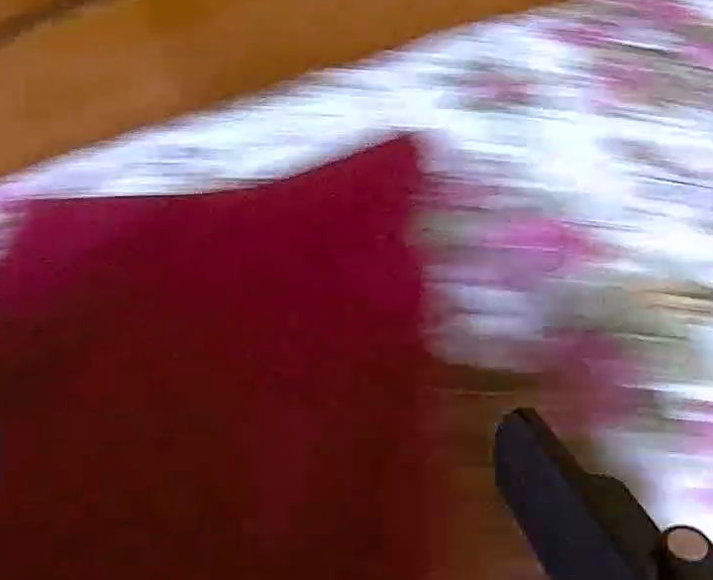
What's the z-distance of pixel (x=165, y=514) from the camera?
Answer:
Approximately 23.3 centimetres
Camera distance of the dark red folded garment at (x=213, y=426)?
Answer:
Approximately 26.1 centimetres
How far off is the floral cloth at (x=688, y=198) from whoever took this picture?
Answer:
Approximately 31.0 centimetres
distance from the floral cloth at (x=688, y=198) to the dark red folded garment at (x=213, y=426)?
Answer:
Approximately 28.1 centimetres
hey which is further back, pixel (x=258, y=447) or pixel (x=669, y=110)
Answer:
Pixel (x=669, y=110)
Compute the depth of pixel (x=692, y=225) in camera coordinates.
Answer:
Approximately 29.2 centimetres
